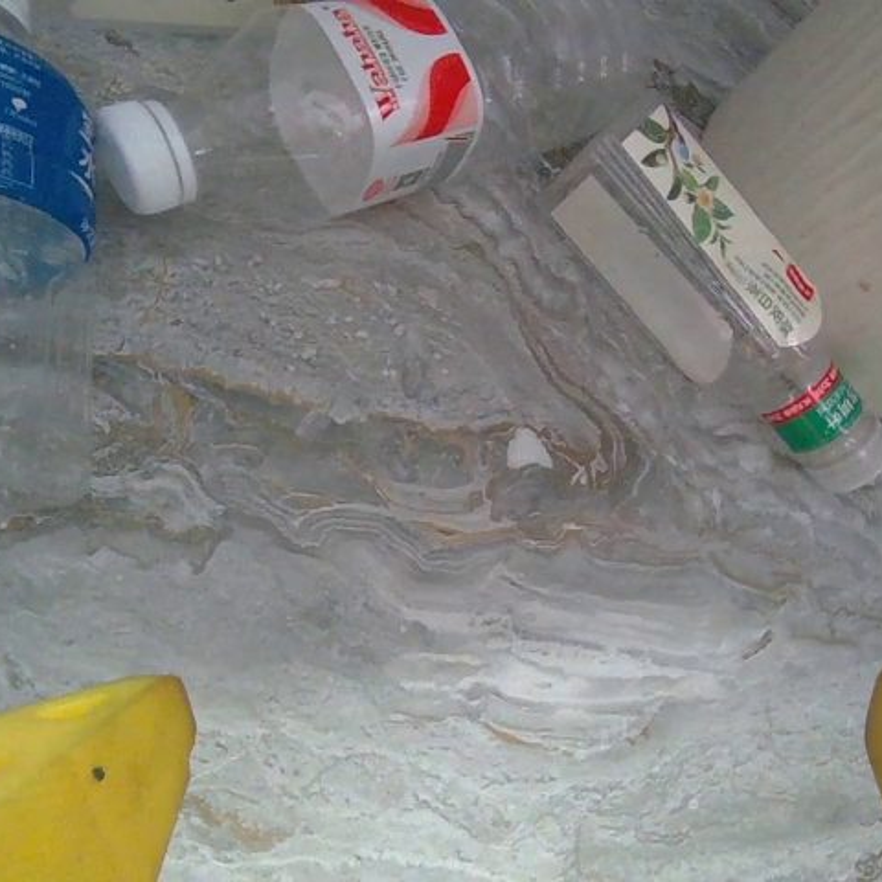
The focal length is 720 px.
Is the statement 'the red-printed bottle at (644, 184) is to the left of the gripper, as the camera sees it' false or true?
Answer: False
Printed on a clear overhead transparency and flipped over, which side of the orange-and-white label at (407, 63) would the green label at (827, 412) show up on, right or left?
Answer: Left
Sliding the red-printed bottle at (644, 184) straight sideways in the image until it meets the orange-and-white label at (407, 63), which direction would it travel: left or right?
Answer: Left
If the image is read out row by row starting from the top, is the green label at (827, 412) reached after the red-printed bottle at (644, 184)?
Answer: Yes
